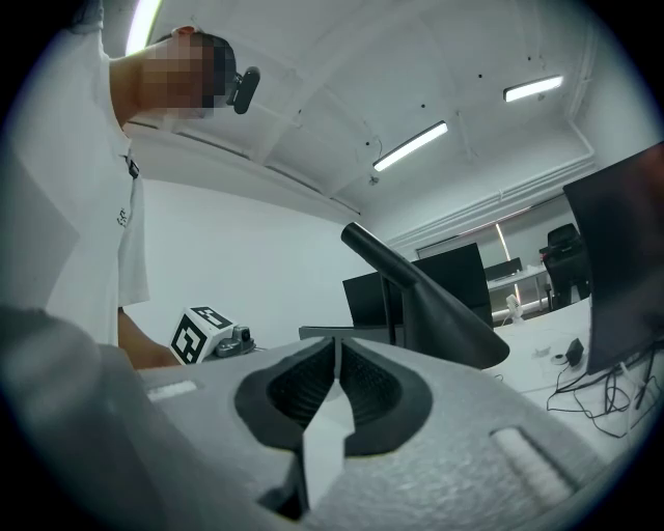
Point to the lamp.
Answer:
(431,302)

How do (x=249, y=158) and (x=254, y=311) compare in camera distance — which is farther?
(x=249, y=158)

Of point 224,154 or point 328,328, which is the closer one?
point 328,328

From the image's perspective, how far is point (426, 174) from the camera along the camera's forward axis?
109.08 inches

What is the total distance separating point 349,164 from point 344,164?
0.079m

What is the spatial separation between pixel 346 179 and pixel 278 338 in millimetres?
2882

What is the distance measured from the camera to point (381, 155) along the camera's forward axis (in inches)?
97.67

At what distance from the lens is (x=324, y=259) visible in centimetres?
238.3

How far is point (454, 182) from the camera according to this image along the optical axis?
240.7 centimetres

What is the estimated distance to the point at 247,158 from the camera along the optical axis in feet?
6.887

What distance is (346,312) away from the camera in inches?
88.14

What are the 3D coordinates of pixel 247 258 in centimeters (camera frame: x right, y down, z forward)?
(-93.0, -3.4, 156.4)

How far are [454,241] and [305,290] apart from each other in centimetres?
298.1

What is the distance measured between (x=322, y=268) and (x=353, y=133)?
218.1 centimetres

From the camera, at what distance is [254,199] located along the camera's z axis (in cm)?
191.6

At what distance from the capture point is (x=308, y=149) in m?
2.275

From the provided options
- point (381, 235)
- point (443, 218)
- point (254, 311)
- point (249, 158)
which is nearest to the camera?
point (254, 311)

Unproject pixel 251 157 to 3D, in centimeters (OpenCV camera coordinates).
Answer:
(-135.5, -172.9, 212.7)
